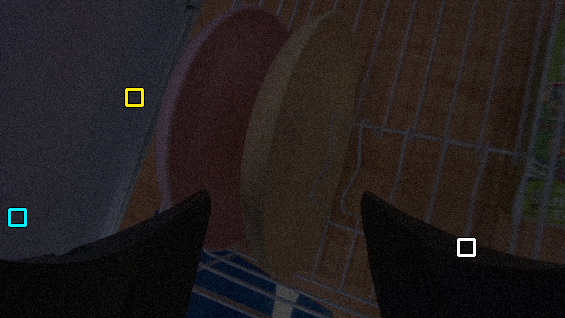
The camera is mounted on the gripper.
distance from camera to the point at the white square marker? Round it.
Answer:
8 centimetres
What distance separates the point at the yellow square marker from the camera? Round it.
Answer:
44 centimetres
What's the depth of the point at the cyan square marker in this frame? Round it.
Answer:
34 centimetres
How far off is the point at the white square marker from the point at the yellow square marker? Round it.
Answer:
48 centimetres
